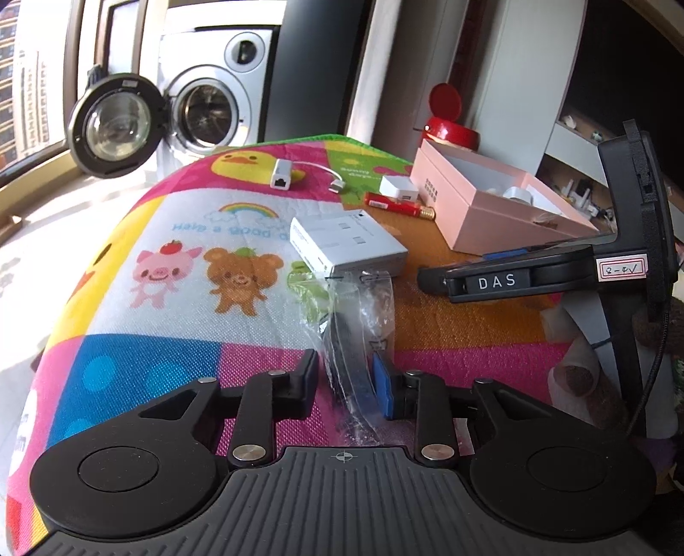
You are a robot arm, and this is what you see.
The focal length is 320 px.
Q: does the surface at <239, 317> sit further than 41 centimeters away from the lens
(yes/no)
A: No.
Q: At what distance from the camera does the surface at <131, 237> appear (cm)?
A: 24.1
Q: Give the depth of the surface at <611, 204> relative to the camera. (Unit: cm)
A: 171.4
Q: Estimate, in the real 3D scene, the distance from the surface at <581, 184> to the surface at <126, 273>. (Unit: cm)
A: 246.7
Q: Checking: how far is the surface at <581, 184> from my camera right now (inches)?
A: 67.4
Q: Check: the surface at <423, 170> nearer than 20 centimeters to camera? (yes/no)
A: No.
